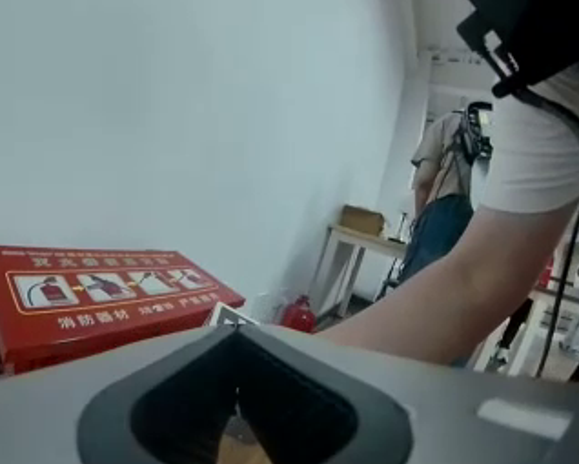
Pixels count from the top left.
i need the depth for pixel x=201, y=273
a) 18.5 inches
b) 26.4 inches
a)
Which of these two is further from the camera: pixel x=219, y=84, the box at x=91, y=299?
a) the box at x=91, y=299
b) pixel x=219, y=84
b)
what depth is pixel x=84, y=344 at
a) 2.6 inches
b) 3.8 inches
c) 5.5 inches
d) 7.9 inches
d)
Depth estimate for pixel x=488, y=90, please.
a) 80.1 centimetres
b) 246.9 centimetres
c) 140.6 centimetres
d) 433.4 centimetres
b)
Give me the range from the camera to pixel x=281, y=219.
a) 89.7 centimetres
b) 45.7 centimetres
a)
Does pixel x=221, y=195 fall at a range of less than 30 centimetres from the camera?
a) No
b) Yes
a)
